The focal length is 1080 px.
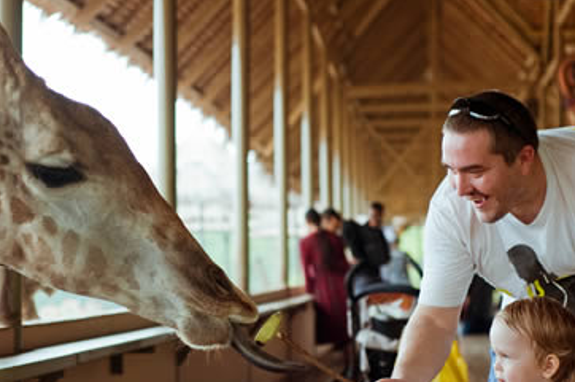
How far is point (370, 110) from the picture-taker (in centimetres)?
2239

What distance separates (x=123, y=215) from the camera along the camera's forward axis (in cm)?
214

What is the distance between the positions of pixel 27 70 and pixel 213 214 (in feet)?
23.1

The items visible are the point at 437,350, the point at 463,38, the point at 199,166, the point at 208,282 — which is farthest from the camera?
the point at 463,38

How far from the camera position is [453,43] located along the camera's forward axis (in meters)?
23.3

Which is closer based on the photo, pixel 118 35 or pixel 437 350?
pixel 437 350

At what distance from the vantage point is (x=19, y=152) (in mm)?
2078

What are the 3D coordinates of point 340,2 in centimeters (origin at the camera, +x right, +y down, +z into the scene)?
(74, -262, 1530)

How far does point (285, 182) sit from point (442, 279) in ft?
24.9

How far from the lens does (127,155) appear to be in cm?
219

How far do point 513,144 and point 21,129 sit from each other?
1051mm

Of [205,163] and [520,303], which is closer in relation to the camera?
[520,303]

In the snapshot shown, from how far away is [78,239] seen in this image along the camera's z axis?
7.00ft

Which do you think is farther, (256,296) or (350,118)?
(350,118)

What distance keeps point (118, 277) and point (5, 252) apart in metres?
0.23

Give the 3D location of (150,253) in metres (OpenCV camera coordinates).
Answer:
(-0.27, 0.13, 2.15)

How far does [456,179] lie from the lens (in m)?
2.42

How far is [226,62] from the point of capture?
447 inches

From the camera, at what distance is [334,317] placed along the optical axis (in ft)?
34.0

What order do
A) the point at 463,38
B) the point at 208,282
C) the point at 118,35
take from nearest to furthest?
the point at 208,282 → the point at 118,35 → the point at 463,38

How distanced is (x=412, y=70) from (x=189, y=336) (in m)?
24.1

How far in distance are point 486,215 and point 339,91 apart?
601 inches

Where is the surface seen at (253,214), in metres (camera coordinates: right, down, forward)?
(-0.34, 0.23, 10.75)
